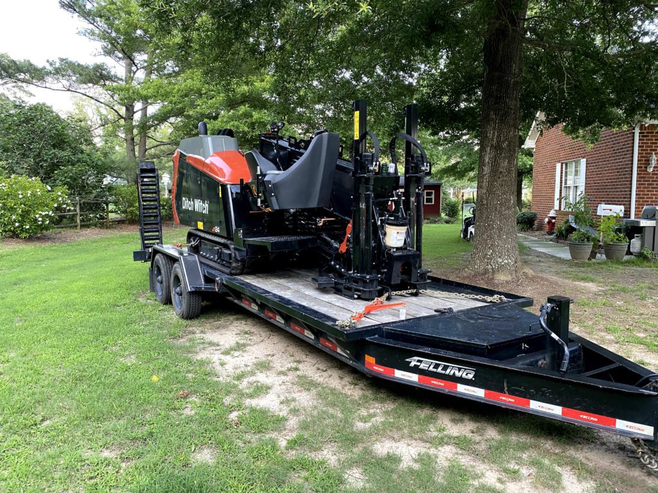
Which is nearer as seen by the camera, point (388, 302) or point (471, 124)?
point (388, 302)

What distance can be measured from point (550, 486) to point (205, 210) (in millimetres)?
4813

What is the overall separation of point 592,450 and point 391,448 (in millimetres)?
1245

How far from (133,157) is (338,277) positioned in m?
19.9

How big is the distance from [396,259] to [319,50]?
17.6 feet

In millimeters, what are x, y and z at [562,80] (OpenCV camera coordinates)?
(4038, -2872, 8086)

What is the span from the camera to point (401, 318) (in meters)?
3.70

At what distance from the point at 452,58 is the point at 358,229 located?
531 cm

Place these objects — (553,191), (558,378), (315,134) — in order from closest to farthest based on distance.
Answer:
1. (558,378)
2. (315,134)
3. (553,191)

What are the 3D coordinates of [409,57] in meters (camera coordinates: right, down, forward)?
(1.29, -3.02, 7.46)

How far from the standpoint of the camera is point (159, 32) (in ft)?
20.4

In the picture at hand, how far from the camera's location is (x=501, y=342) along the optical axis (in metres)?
3.15

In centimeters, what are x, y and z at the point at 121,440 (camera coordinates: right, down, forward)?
(-138, 129, 311)

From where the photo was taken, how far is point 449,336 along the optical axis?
3.25m

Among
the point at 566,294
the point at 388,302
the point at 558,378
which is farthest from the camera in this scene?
the point at 566,294

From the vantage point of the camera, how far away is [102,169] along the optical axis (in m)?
18.2

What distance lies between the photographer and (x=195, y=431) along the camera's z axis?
320 cm

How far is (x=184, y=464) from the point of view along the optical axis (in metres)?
2.84

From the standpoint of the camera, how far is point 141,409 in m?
3.54

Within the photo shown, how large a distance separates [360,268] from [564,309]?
179cm

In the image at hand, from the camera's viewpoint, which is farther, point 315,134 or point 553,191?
point 553,191

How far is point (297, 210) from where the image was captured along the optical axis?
5.68 m

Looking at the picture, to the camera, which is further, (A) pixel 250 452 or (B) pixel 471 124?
(B) pixel 471 124
